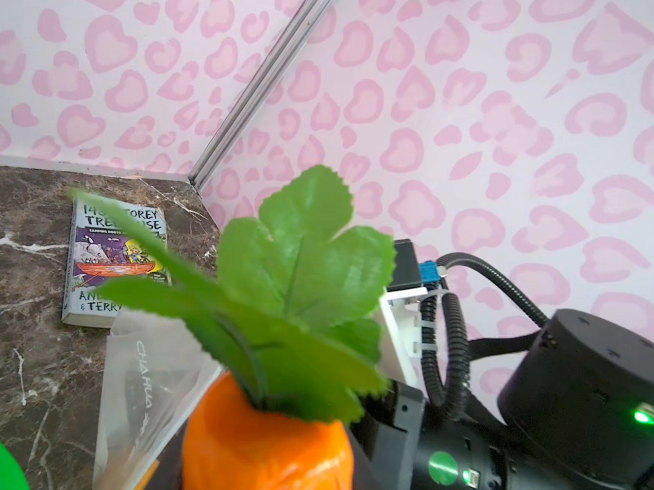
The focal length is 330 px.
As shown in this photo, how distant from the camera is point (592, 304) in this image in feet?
1.772

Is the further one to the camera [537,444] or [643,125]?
[643,125]

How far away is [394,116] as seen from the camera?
60.2cm

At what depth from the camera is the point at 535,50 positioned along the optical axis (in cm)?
53.0

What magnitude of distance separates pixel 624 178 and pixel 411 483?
510 mm

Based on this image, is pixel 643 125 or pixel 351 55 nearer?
pixel 643 125

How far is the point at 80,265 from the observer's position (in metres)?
0.354

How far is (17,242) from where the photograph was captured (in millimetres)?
327

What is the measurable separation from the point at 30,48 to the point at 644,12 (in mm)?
755

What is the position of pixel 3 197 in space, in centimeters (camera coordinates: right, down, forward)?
(-41.3, -5.8, 34.3)

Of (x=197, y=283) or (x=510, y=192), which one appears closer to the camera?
(x=197, y=283)

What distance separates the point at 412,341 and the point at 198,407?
17.3 centimetres

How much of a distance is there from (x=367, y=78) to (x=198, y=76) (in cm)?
30.3

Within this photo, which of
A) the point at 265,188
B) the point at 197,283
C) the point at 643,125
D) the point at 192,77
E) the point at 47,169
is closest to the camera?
the point at 197,283

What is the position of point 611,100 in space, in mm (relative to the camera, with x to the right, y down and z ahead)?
(357, -175, 510)

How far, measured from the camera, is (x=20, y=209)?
13.85 inches

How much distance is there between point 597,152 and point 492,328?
0.266 meters

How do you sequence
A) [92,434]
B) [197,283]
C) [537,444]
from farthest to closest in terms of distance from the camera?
[92,434], [537,444], [197,283]

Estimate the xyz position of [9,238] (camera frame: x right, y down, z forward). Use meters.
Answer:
(-0.379, -0.008, 0.323)

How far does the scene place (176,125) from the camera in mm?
597

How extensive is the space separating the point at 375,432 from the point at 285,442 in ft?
0.379

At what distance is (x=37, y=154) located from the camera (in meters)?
0.429

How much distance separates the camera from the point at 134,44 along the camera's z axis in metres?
0.429
